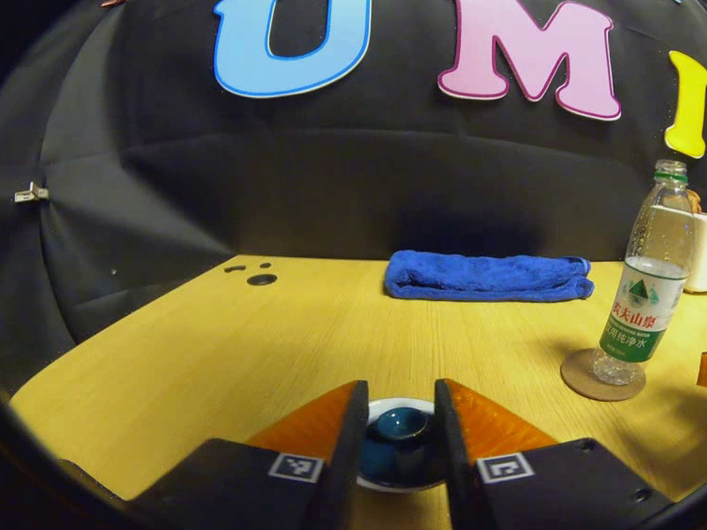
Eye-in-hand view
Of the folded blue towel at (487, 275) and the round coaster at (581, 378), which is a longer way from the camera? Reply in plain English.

Between the round coaster at (581, 378) and the folded blue towel at (487, 275), the one that lies farther from the camera is the folded blue towel.

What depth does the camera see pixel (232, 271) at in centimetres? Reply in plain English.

Seen from the camera, pixel (232, 271) lies at a depth of 57.5 cm.

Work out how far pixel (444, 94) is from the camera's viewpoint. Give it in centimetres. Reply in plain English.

Pixel (444, 94) is at a depth of 38.0 cm.

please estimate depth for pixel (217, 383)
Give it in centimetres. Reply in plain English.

The estimated depth of pixel (217, 383) from the camera is 24.7 cm.

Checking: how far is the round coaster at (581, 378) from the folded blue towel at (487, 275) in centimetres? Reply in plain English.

Measured point to point, the round coaster at (581, 378) and the folded blue towel at (487, 275) are 26.3 cm apart.

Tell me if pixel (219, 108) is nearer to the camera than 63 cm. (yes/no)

Yes.

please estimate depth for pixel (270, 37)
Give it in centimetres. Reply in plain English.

Pixel (270, 37) lies at roughly 35.8 cm from the camera.

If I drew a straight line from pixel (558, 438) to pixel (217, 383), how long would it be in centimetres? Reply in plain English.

From pixel (558, 438) to pixel (217, 383) it is 29.4 cm.

